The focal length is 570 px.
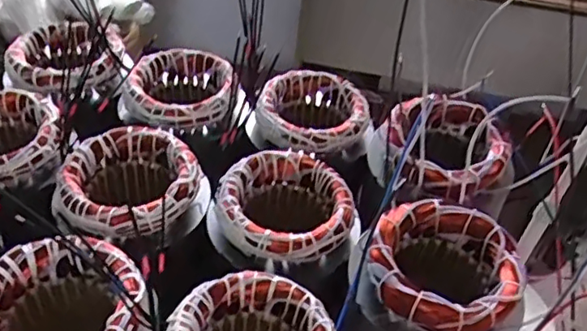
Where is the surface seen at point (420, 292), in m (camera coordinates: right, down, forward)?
(0.102, 0.102, 0.459)

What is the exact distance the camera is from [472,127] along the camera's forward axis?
65.5 cm

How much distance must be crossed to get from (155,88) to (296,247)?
12.68 inches

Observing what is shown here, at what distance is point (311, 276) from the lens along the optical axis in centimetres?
55.0

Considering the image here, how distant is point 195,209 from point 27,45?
0.322 metres

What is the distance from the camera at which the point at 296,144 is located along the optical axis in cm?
63.2

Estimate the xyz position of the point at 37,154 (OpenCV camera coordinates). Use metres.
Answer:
(-0.254, -0.011, 0.566)

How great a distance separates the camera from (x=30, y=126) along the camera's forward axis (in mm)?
643

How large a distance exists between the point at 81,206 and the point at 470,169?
0.374 metres

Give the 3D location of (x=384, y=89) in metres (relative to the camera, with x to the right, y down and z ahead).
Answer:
(0.356, -0.296, 2.231)

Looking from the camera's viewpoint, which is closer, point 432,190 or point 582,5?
point 432,190

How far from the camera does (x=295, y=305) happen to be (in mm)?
467

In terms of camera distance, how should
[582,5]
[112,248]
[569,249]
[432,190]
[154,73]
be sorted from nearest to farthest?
[112,248] → [432,190] → [154,73] → [582,5] → [569,249]

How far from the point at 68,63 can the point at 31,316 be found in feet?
1.237

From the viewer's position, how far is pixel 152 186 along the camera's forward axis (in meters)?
0.634

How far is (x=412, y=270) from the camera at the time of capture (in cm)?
55.2

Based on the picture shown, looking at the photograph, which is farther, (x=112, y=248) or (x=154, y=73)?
(x=154, y=73)

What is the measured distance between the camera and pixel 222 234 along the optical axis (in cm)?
53.2

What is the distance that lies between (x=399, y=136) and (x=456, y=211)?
109 millimetres

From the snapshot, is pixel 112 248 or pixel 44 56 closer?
pixel 112 248

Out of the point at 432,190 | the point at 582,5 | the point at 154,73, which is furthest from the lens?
the point at 582,5

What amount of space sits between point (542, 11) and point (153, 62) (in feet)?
4.815

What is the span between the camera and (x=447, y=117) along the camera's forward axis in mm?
665
